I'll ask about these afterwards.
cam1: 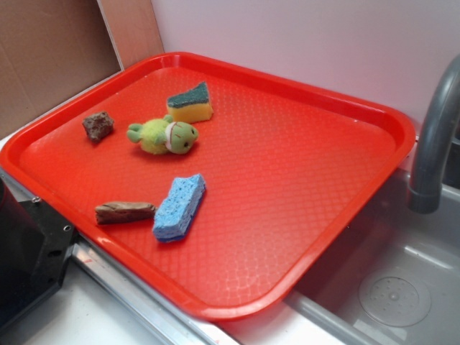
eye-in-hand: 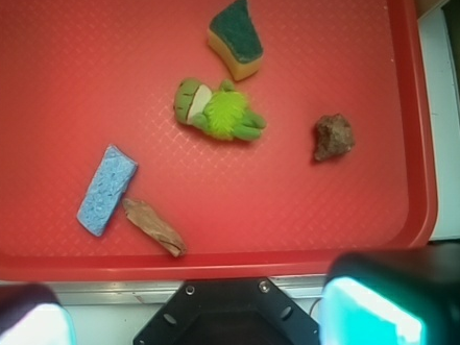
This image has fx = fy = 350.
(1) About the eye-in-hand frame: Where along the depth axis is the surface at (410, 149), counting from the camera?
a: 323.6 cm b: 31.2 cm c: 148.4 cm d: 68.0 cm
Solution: b
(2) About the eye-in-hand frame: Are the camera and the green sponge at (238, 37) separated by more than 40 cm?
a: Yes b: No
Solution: b
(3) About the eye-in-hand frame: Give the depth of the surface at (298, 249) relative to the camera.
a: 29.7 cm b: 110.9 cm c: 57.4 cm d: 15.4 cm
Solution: a
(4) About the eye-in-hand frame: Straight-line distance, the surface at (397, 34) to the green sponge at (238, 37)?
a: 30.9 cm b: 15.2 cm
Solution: b
